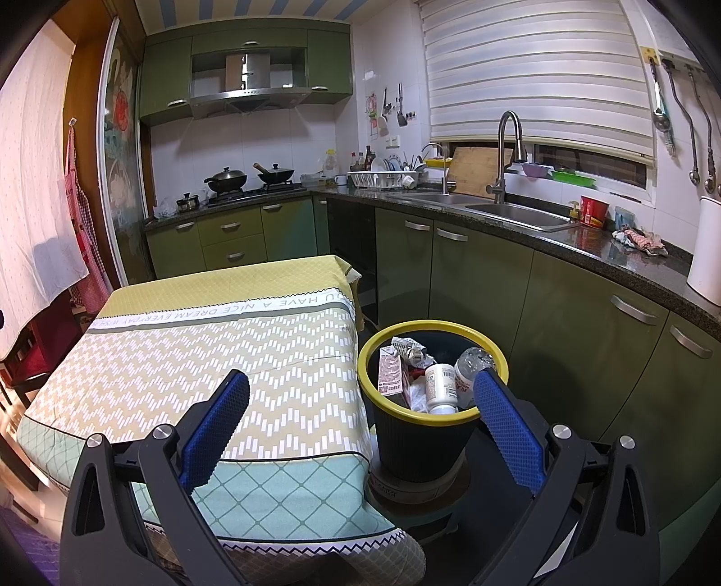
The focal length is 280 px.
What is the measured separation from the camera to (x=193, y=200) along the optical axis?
1749 mm

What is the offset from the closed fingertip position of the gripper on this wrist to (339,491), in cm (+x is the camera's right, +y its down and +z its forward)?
(-1.5, 12.5, 6.2)

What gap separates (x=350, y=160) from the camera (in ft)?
7.281

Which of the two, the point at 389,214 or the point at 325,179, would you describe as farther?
the point at 325,179

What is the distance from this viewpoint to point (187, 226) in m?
1.625

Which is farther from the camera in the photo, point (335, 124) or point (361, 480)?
point (335, 124)

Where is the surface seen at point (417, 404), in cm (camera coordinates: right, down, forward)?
(9.3, 16.1, 39.0)

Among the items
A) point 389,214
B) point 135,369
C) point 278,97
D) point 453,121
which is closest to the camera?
point 135,369

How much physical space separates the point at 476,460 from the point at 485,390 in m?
1.003

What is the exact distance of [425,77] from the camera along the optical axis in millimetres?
1398

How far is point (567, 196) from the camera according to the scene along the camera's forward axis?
2.912ft

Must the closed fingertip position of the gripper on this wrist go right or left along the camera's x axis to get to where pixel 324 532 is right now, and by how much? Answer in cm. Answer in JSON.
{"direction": "left", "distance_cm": 2.6}

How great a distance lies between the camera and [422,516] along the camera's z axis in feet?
1.529

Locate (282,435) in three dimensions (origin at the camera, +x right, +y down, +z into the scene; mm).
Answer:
(-74, 137, 246)

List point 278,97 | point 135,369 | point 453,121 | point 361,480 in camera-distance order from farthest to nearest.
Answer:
point 278,97, point 453,121, point 135,369, point 361,480

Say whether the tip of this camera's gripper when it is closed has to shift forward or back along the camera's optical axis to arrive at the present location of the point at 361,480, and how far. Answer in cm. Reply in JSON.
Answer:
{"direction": "forward", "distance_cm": 7.4}

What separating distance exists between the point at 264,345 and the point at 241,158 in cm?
226.0

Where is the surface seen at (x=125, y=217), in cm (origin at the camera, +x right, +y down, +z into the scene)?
(-136.8, -47.5, 116.6)

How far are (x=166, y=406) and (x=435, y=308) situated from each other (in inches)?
38.54

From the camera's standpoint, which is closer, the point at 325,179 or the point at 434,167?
the point at 434,167

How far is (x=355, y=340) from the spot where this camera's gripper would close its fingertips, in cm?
30.2

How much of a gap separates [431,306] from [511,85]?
124.1cm

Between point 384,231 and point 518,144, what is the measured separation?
716 millimetres

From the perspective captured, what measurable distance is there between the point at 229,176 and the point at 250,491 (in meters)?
2.156

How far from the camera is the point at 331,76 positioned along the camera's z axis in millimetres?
1780

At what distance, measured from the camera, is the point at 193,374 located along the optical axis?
326mm

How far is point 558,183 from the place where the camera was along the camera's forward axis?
0.908 m
